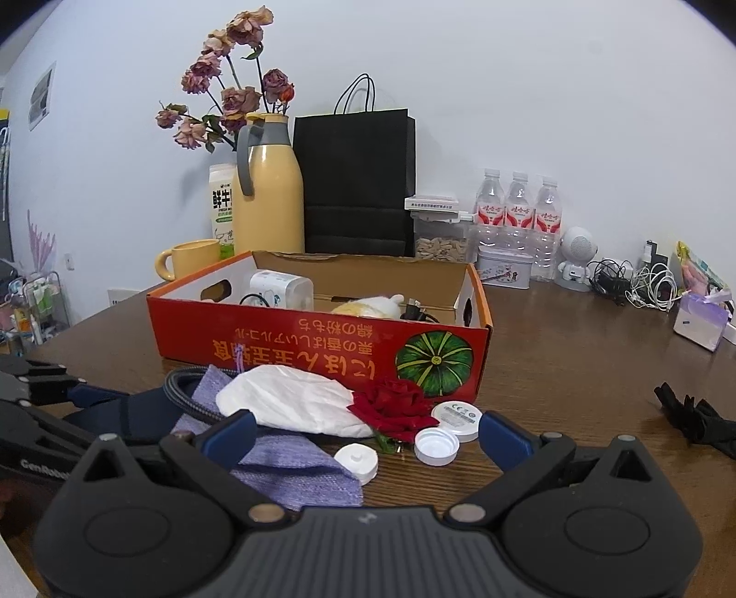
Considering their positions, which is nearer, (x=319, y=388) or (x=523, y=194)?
(x=319, y=388)

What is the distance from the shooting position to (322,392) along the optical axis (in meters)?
0.237

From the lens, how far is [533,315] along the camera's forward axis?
0.472 metres

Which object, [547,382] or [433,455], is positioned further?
[547,382]

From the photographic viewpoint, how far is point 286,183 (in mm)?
551

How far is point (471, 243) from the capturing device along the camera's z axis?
0.621m

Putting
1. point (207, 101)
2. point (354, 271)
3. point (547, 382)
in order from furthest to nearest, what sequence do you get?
1. point (207, 101)
2. point (354, 271)
3. point (547, 382)

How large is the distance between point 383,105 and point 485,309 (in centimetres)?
61.9

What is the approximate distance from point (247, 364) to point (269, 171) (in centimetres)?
38.9

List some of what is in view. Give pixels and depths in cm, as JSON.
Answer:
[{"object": "white crumpled cloth", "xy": [290, 400], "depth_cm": 21.7}]

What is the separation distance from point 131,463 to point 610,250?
0.858 m

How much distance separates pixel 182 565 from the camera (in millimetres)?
38

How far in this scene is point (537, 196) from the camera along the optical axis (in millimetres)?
628

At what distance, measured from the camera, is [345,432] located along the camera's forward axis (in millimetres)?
214

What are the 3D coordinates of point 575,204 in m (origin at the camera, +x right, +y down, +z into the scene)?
(0.453, -0.280, 0.615)

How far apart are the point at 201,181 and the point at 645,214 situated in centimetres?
116.6

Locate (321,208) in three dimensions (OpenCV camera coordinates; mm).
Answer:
(-97, -253, 666)

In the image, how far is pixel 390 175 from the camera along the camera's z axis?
60.0 centimetres
